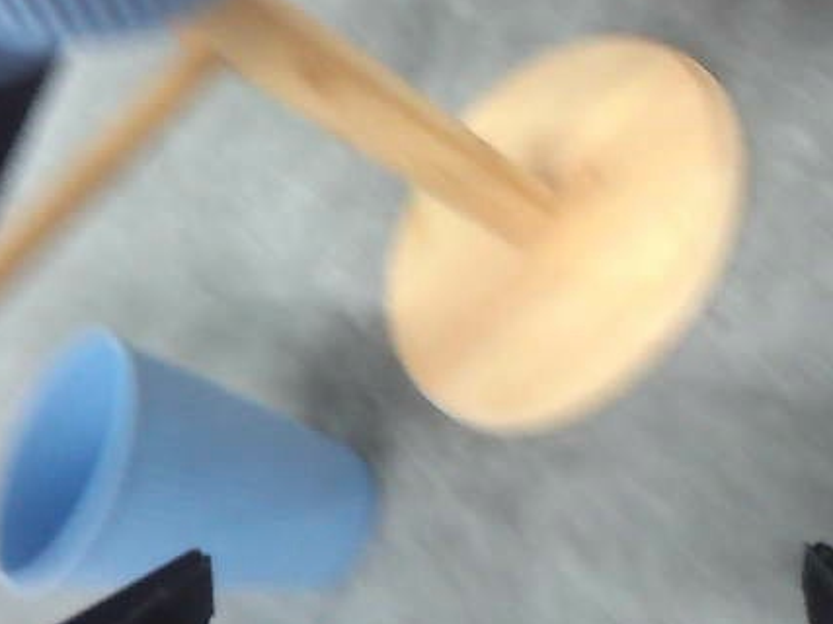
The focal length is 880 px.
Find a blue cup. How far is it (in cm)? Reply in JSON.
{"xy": [143, 465], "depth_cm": 23.7}
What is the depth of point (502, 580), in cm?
28.1
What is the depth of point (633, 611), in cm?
24.9
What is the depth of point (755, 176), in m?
0.269
